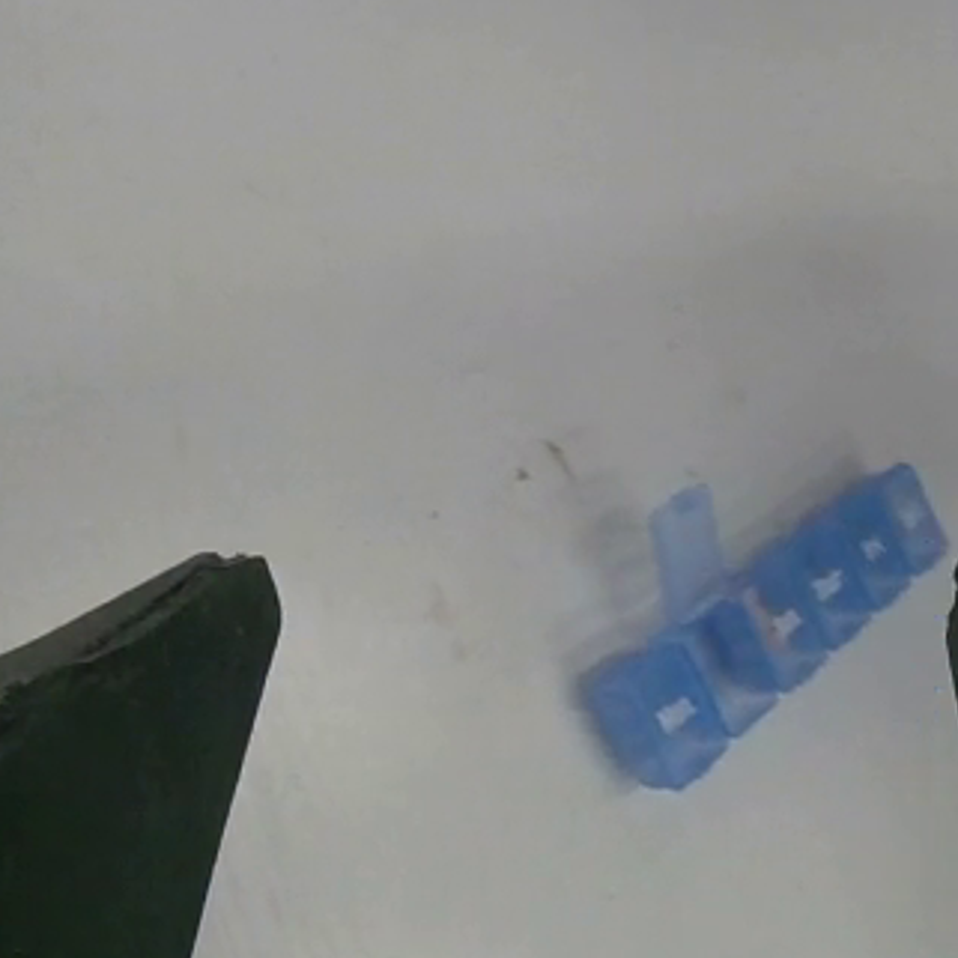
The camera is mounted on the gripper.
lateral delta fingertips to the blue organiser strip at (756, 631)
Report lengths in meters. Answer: Right by 0.049 m.
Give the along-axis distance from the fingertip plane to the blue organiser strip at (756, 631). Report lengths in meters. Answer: 0.113 m.
